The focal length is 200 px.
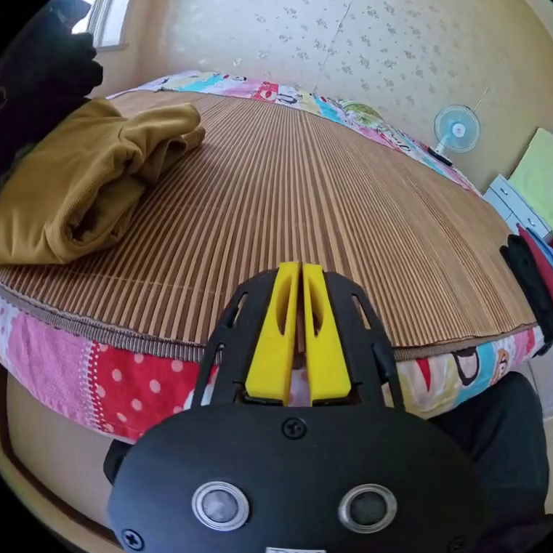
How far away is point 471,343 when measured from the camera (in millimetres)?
189

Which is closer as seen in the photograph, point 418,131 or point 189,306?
point 189,306

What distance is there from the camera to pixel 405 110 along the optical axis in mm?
1081

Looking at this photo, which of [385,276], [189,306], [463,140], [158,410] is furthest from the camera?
[463,140]

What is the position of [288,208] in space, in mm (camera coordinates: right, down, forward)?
(16, -94, 270)

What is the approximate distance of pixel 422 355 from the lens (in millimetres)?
171

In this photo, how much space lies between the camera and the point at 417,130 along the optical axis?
119.8 cm

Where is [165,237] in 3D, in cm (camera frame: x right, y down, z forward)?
(-11.9, -3.9, 20.0)

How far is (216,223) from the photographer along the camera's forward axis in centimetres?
22.5

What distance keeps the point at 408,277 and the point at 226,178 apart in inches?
11.70

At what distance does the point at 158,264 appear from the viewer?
180 mm

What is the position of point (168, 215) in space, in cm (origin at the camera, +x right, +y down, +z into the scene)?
(-13.0, -7.0, 21.9)

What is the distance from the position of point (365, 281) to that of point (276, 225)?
125 mm

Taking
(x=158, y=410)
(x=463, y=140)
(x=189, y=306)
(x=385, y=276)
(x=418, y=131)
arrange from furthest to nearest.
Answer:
(x=418, y=131)
(x=463, y=140)
(x=385, y=276)
(x=189, y=306)
(x=158, y=410)

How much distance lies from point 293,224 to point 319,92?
158.4cm

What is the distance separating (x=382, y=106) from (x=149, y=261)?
6.104ft

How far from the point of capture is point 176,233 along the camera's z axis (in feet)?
0.68

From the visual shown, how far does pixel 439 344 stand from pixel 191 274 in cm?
27.9

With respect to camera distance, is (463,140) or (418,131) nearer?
(463,140)

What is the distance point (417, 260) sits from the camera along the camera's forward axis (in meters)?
0.26

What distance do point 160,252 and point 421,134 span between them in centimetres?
210.9

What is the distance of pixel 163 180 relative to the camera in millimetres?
256

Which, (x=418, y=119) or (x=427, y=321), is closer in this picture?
(x=427, y=321)
